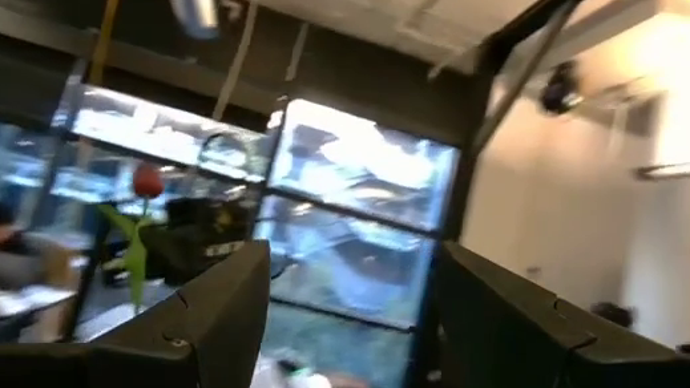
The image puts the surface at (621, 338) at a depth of 6 cm.
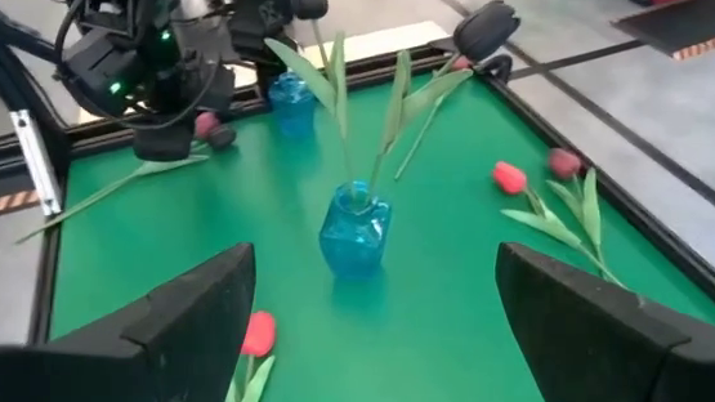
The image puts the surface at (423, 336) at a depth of 46 cm.
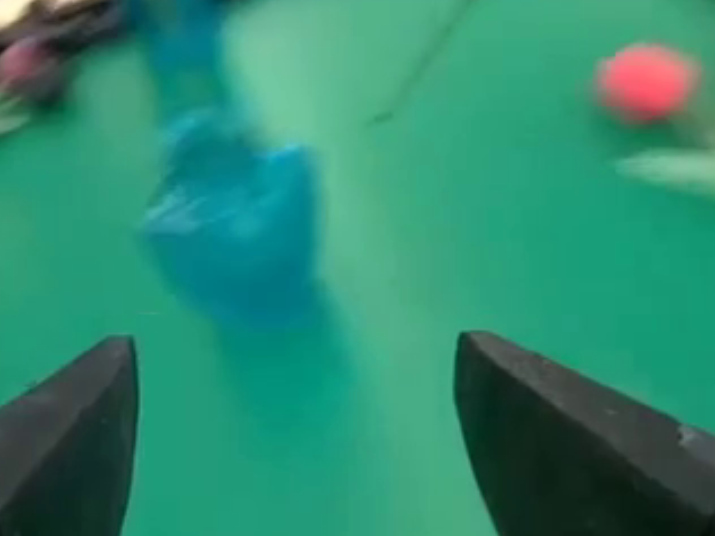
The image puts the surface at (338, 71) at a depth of 53 cm.
